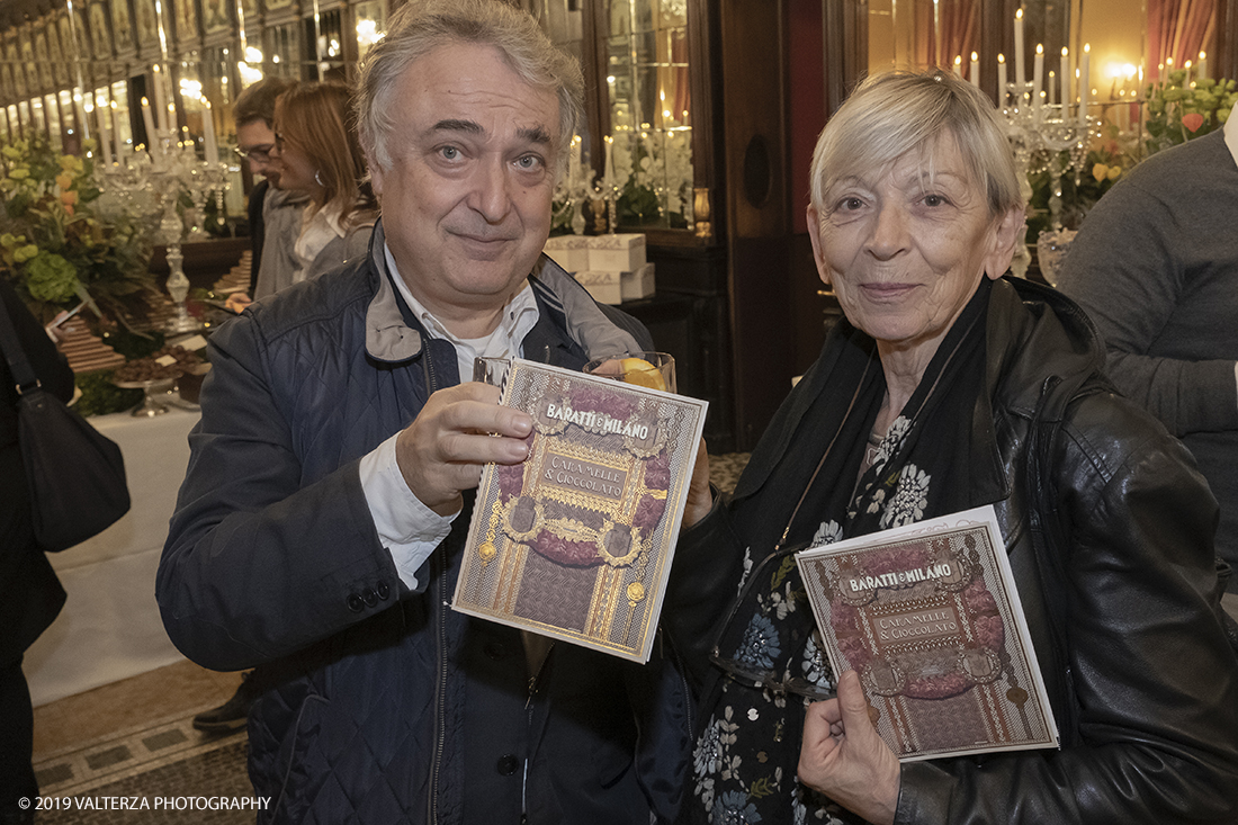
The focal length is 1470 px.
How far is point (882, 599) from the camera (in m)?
1.93
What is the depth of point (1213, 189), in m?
2.42
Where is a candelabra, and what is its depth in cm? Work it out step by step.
Location: (166, 195)
Edge pixels: (159, 131), (188, 331)
Apparent size = sqrt((188 - 159)**2 + (331 - 131)**2) = 202 px
Physical size ~ 59.3 cm
Distance = focal length * physical size / apparent size = 1470 * 59.3 / 202 = 431.5 cm
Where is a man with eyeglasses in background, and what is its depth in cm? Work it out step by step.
Location: (277, 221)
Edge pixels: (227, 731), (268, 77)
Apparent size = sqrt((268 - 227)**2 + (731 - 77)**2) = 655 px
Physical size ~ 180.7 cm
Distance = focal length * physical size / apparent size = 1470 * 180.7 / 655 = 405.5 cm
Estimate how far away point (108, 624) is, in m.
3.77
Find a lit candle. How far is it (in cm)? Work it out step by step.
Location: (1085, 81)
Edge pixels: (1082, 122), (1087, 44)
Apparent size = sqrt((1087 - 1082)**2 + (122 - 44)**2) = 78 px
Physical size ~ 19.9 cm
Distance = focal length * physical size / apparent size = 1470 * 19.9 / 78 = 375.0 cm
